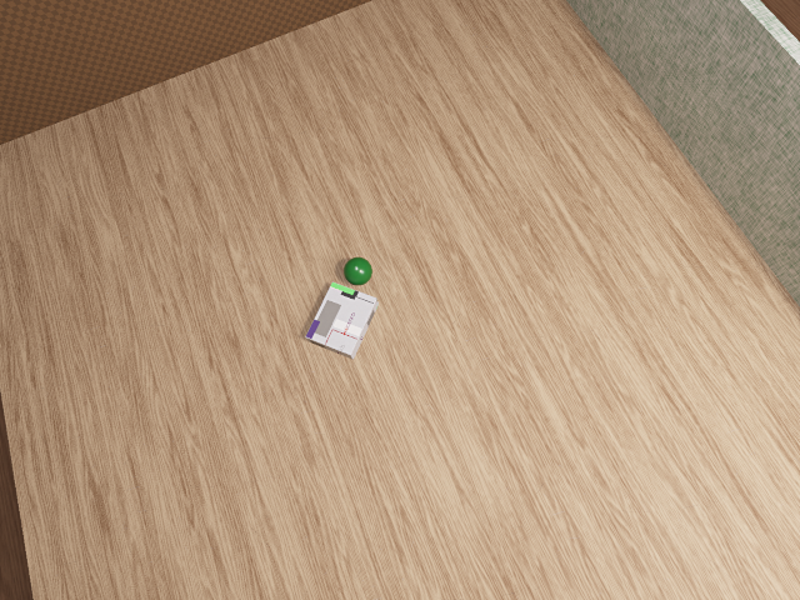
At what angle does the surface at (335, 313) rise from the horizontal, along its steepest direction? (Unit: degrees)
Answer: 0
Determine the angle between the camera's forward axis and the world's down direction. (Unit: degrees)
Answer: 22
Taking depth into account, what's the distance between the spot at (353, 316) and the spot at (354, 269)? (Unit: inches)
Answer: 3
